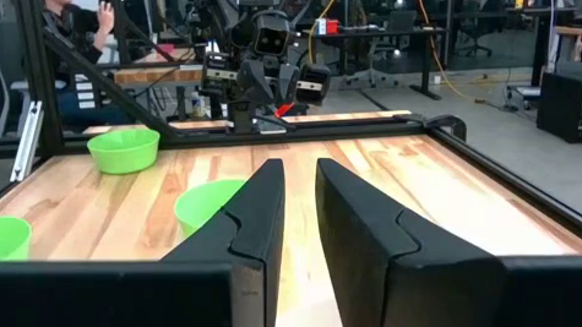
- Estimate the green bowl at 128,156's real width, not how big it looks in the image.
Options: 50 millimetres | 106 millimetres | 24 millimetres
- 106 millimetres
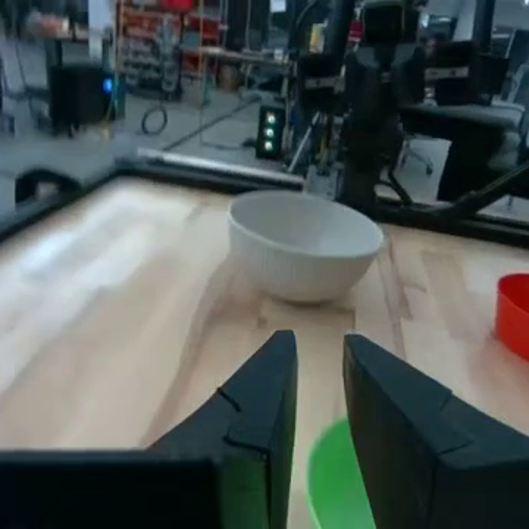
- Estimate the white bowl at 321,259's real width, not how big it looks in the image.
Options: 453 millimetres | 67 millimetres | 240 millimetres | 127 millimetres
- 127 millimetres
